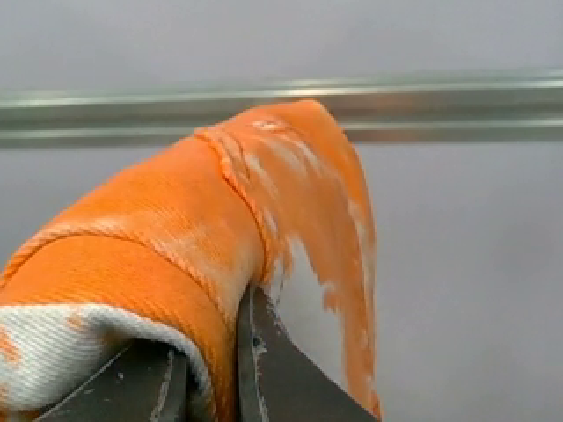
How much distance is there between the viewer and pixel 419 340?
2.654 feet

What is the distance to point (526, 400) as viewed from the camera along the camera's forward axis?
0.80 m

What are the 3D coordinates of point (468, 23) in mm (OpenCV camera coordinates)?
(175, -176, 657)

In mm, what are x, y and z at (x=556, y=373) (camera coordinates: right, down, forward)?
(304, 180, 783)

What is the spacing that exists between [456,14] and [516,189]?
7.39 inches

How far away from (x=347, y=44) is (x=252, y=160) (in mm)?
567

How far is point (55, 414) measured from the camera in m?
0.08

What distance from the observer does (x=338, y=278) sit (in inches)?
6.70

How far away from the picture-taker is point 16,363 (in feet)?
0.31

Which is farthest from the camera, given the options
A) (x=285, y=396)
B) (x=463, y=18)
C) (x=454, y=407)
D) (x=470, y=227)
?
(x=454, y=407)

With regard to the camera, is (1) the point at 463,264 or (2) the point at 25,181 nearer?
(1) the point at 463,264

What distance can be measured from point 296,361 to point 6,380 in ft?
0.13

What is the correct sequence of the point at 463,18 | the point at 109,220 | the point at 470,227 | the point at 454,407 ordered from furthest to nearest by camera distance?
the point at 454,407 > the point at 470,227 > the point at 463,18 > the point at 109,220

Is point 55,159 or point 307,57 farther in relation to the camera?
point 55,159

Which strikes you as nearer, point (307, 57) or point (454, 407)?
point (307, 57)

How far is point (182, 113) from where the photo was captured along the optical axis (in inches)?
15.78

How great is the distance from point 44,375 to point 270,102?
12.07 inches

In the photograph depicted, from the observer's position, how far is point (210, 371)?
0.10m

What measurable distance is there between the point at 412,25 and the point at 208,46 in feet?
0.69

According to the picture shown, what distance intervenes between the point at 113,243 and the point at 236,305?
0.03 m

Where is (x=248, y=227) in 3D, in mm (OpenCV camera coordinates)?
(-6, 3, 134)

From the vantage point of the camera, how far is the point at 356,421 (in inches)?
3.11

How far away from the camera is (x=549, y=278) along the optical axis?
74.4 centimetres
